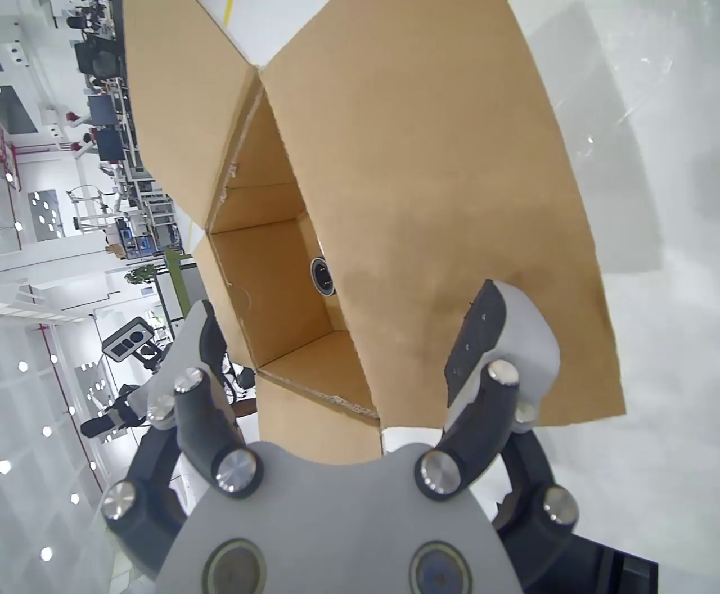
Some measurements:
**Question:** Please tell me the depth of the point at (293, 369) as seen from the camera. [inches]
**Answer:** About 13.5 in.

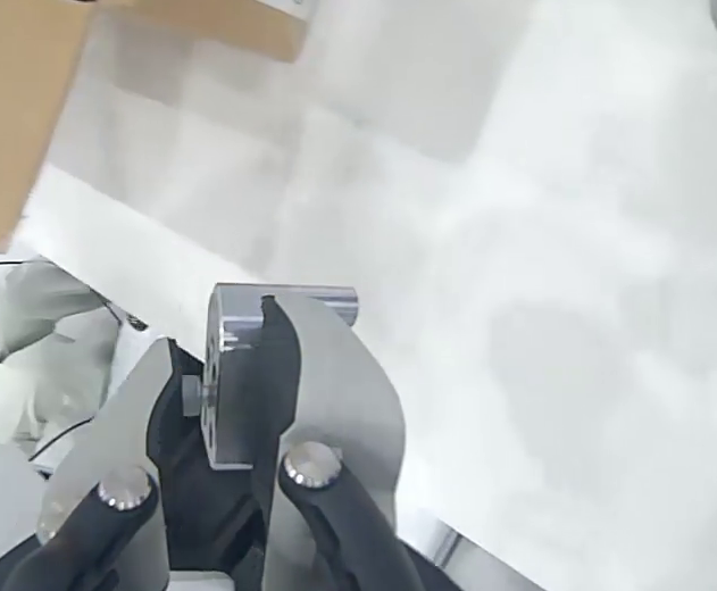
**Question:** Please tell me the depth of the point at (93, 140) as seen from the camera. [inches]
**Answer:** About 18.6 in.

